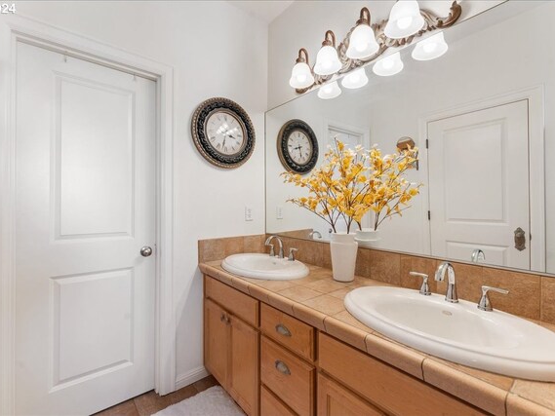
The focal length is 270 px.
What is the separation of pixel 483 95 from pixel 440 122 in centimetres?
18

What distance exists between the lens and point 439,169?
1.23m

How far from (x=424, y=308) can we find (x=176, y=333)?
1497mm

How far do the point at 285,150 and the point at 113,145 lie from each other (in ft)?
3.69

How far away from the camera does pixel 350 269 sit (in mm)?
1366

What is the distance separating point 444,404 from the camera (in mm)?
677

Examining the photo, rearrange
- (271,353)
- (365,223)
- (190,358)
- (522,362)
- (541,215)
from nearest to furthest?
(522,362) < (541,215) < (271,353) < (365,223) < (190,358)

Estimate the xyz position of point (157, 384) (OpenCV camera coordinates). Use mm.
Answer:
(-759, 1120, 1736)

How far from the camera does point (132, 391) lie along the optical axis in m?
1.70

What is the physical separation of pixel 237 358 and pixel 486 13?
1980 mm

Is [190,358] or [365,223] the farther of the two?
[190,358]

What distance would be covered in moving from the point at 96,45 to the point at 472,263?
2149 millimetres

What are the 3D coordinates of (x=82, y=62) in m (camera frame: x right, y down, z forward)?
(-1.08, -0.81, 1.53)

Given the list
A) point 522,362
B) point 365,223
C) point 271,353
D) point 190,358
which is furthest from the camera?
point 190,358

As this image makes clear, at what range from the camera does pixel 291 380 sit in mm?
1134

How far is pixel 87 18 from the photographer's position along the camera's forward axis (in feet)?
4.86

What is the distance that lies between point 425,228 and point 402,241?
13 cm

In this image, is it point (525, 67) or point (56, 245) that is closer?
point (525, 67)

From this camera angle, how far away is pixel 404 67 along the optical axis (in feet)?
4.41

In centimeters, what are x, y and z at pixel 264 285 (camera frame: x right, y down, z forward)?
(-6, 38, 134)

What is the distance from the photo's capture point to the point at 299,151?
2005 mm

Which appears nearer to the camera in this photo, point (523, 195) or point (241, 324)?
point (523, 195)

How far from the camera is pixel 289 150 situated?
2063mm
